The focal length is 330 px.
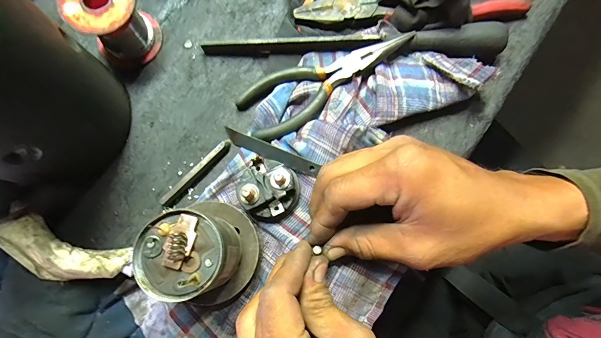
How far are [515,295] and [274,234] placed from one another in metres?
0.341

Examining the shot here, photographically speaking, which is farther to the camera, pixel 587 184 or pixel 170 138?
pixel 170 138

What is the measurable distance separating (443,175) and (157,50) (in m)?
0.257

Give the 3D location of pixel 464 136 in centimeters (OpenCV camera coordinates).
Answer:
(13.6, -2.7, 26.6)

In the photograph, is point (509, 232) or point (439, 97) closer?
point (509, 232)

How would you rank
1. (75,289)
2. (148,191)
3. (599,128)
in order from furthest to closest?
1. (599,128)
2. (148,191)
3. (75,289)

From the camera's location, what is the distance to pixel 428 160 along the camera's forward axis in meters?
0.179

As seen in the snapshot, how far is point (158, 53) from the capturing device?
290 mm

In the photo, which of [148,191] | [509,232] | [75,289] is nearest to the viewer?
[509,232]

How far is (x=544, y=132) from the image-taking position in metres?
1.337

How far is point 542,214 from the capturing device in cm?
18.8

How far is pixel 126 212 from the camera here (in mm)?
266

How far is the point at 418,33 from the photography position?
0.265 meters

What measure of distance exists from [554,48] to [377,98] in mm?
1345

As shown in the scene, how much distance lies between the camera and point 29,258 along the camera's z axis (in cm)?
22.0

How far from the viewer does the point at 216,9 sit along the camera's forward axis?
0.298m

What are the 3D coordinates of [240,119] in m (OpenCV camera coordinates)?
(-0.052, -0.043, 0.281)

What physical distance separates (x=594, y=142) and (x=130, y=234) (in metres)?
1.660

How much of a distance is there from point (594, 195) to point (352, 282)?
6.54 inches

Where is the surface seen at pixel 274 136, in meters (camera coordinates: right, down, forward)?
(-0.021, -0.027, 0.266)

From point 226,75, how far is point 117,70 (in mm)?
93

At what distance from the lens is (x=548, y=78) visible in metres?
1.258

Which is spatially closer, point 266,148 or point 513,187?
point 513,187
